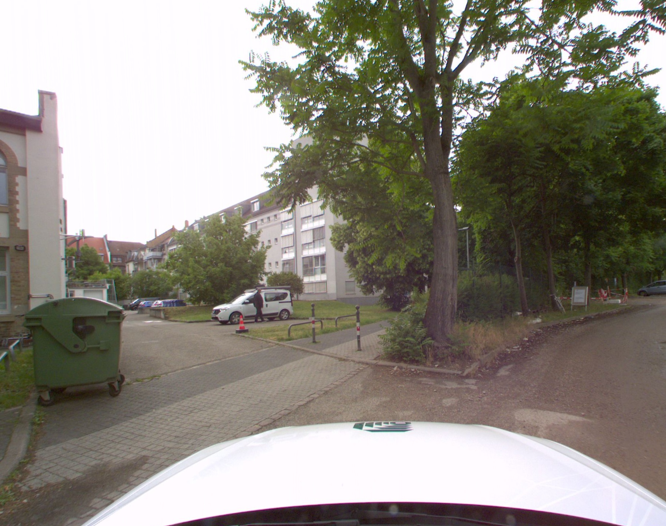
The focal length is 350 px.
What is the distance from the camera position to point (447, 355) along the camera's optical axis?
632 centimetres

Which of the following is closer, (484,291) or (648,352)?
(648,352)

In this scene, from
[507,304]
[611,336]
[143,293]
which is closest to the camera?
[611,336]

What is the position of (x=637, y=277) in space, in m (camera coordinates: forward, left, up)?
(40.30, -38.78, -1.70)

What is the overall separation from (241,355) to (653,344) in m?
9.51

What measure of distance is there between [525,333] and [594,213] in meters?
7.81

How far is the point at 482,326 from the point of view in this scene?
7.39 meters

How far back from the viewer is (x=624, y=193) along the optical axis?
13565mm

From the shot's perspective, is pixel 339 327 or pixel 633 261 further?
pixel 633 261

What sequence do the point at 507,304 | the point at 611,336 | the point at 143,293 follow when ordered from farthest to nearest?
the point at 143,293 > the point at 507,304 > the point at 611,336

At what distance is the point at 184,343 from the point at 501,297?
1021cm

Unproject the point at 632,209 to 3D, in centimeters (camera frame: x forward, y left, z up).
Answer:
(1429, -1332, 241)

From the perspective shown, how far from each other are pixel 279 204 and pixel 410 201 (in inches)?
122

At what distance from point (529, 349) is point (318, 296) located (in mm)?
34326

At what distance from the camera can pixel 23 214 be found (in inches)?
544

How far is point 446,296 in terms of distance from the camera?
6.56 metres

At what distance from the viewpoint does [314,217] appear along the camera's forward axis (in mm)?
42343

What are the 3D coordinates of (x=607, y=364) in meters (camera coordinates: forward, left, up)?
(5.51, -4.81, -1.75)

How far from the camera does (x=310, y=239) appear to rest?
42307 millimetres

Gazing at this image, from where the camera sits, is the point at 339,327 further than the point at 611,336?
Yes

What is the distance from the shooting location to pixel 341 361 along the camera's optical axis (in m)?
7.14

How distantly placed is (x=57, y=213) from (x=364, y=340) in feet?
39.8

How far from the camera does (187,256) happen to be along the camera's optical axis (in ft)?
111
